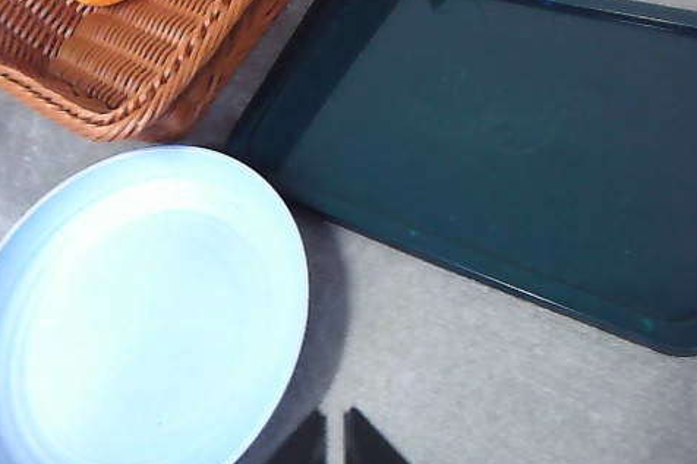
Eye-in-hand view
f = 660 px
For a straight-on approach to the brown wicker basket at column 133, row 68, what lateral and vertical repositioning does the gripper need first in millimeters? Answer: left by 126, then up by 40
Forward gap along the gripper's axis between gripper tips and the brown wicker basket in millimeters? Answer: 334
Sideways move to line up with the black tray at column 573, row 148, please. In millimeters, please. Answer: right by 111
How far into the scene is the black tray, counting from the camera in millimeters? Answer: 307
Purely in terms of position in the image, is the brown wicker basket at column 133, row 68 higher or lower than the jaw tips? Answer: higher
